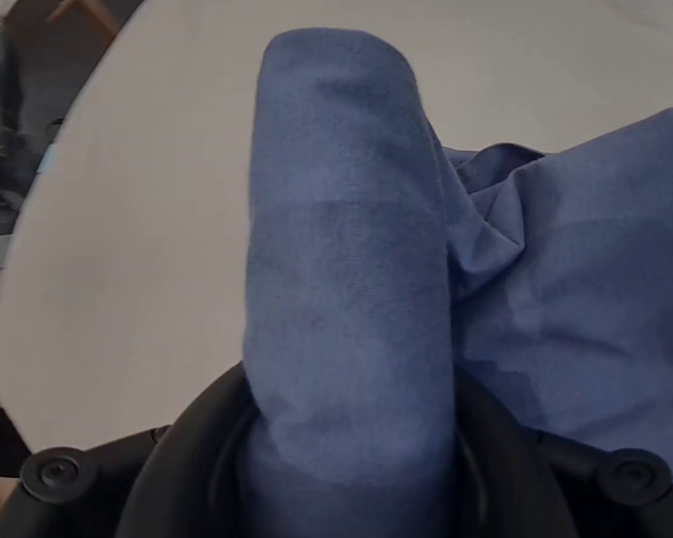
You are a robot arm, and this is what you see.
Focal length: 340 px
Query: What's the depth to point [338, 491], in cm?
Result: Roughly 6.3 cm
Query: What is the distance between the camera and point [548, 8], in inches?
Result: Roughly 6.1 in
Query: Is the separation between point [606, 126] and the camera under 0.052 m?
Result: No
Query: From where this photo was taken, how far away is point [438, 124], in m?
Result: Roughly 0.164 m
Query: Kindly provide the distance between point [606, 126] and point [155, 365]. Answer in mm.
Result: Roughly 296 mm
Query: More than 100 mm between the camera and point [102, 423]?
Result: Yes
